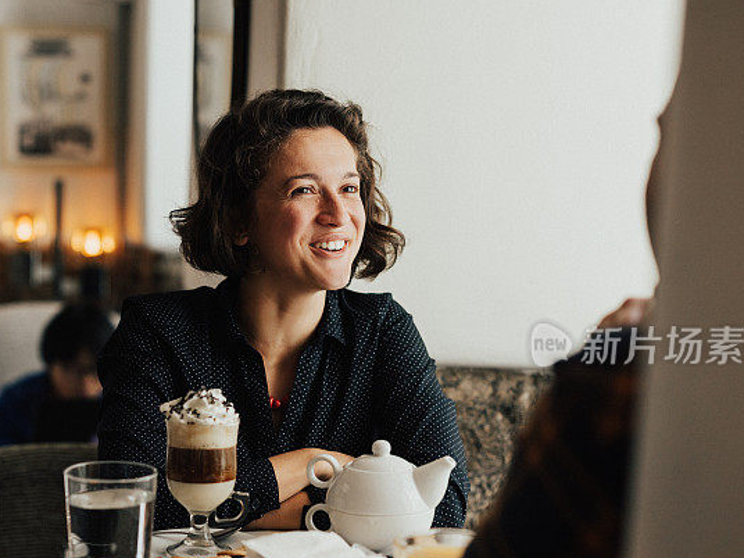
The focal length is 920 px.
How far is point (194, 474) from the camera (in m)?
1.117
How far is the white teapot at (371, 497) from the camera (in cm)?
110.1
